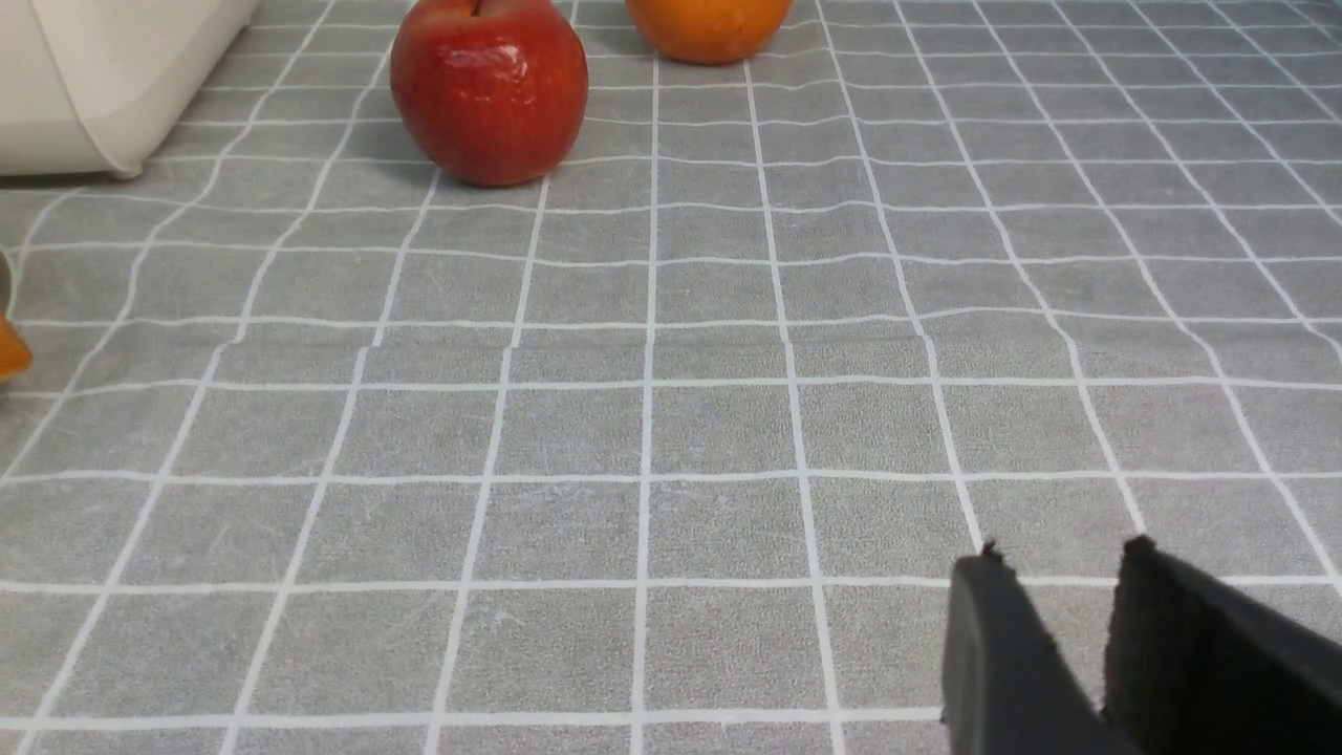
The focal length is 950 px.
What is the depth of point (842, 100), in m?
0.477
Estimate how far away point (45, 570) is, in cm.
26.2
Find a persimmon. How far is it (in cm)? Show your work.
Location: (706, 33)
Opposite edges: (639, 32), (776, 32)
Size in the image = 776 - 639 = 137 px
Real size: about 7.1 cm
Distance from the camera = focal length * real size / size in the image = 950 * 7.1 / 137 = 49.2 cm
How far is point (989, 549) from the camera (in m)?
0.256
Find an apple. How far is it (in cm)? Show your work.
Location: (486, 54)
Opposite edges: (391, 93), (587, 93)
Size in the image = 587 - 391 = 196 px
Real size: about 7.9 cm
Distance from the camera = focal length * real size / size in the image = 950 * 7.9 / 196 = 38.3 cm
